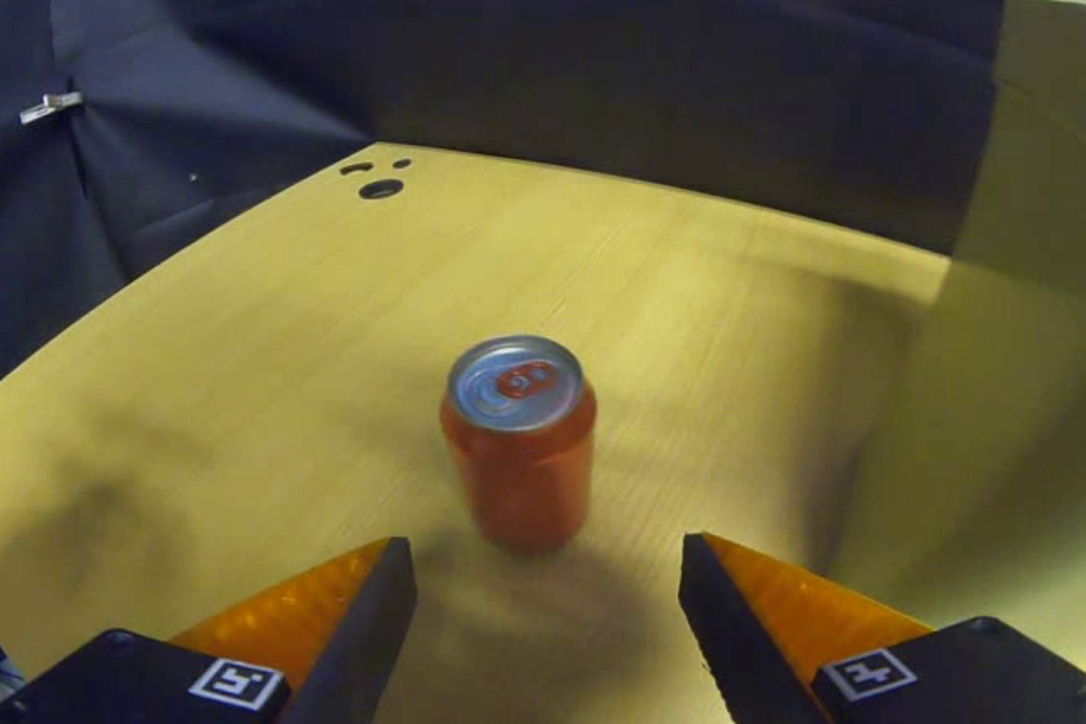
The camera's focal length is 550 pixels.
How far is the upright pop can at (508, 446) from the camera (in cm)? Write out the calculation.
Actual size ≈ 5.2 cm
Edges: (451, 446), (592, 446)
Size in pixels = 592 - 451 = 141 px
Distance from the camera = focal length × actual size / size in pixels = 550 × 5.2 / 141 = 20.3 cm
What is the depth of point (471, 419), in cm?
18.9
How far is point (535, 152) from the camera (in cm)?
62.1
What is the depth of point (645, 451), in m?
0.30
